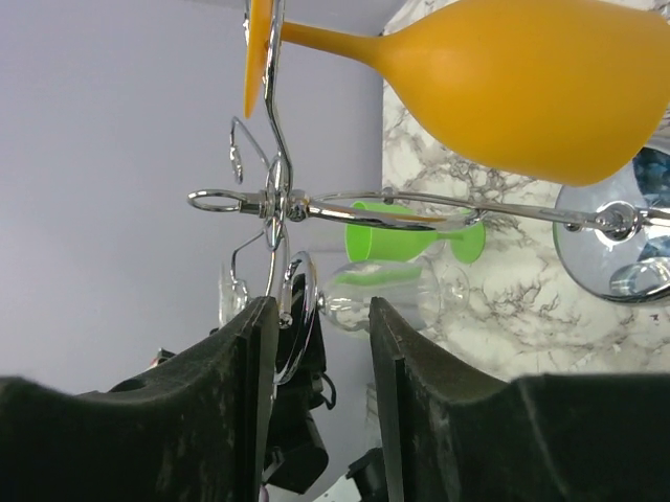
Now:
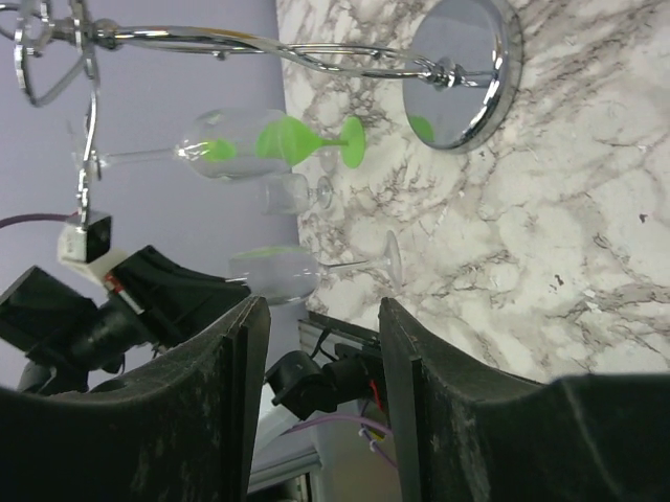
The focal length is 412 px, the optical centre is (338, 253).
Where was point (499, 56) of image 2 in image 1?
out of view
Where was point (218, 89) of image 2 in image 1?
[315, 144]
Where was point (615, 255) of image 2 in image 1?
out of view
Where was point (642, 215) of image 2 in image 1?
out of view
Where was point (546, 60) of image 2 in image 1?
out of view
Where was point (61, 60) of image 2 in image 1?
[171, 110]
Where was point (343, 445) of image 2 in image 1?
out of view
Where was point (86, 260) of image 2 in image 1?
hidden
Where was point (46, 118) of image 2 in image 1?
[151, 167]
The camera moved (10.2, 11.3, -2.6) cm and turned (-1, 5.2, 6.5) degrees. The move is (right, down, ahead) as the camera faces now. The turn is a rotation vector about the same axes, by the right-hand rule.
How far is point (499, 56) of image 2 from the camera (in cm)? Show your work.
Match in image 1: out of view, so can't triangulate
Depth by eye ≈ 33.6 cm
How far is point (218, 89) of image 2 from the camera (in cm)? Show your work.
Match in image 1: (315, 144)
Lens distortion: small
Without the rotation = (315, 144) rotated by (1, -5.2, -6.5) degrees = (264, 141)
Parallax in y = 141 − 89 = 52 px
Pixels from centre = 141 − 253 = -112 px
Depth = (focal length × move down − pixels from centre × move ahead) / parallax = (412 × 11.3 − (-112) × (-2.6)) / 52 = (4655.6 − 291.2) / 52 = 4364.4 / 52 = 83.9 cm
